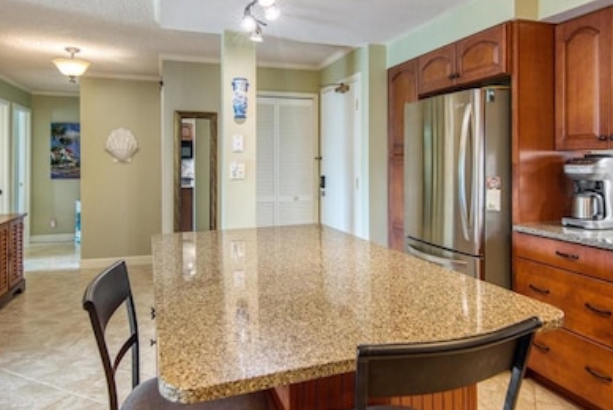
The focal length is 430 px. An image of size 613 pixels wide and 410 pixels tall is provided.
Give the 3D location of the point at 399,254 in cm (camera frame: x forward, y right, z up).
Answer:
(185, 40, -20)

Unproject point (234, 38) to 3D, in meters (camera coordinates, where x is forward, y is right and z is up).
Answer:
(3.32, -0.58, 1.35)

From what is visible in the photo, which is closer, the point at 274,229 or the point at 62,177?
the point at 274,229

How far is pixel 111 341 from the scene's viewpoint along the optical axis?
319 cm

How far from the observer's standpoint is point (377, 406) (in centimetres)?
118

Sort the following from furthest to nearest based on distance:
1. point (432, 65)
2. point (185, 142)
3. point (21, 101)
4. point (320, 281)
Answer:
point (21, 101) > point (185, 142) > point (432, 65) > point (320, 281)

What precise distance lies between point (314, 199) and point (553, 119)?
2.79 metres

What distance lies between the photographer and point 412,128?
3.17m

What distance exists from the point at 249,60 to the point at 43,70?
3165 millimetres

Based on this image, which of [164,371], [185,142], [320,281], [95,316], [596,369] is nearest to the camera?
[164,371]

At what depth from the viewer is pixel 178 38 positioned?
3.76 meters

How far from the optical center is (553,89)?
2492 mm

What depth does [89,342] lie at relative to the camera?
316cm

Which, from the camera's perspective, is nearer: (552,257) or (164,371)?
(164,371)

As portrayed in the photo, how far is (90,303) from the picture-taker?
106 cm

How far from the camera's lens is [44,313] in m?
3.81

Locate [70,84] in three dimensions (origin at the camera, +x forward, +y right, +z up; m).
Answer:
(5.95, -3.37, 1.74)

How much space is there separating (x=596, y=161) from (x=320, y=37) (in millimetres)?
2182

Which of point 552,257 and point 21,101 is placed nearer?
point 552,257

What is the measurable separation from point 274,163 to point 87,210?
95.7 inches

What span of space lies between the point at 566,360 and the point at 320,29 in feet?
8.68

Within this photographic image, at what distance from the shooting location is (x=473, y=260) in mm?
2627

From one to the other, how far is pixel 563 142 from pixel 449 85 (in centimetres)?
82
